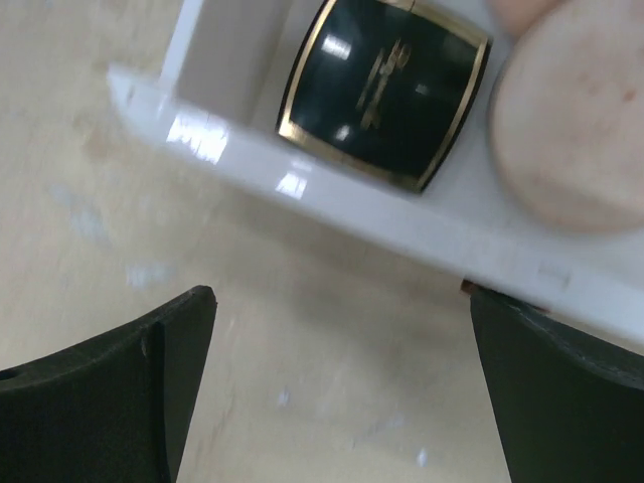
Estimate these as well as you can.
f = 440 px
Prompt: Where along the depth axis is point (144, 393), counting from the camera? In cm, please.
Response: 10.0 centimetres.

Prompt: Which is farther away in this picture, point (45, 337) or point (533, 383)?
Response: Point (45, 337).

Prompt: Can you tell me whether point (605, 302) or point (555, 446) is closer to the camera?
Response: Point (555, 446).

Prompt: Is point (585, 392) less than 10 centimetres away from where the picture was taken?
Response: Yes.

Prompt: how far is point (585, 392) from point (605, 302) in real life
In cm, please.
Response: 5.0 centimetres.

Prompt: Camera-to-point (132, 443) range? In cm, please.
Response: 9.4 centimetres.

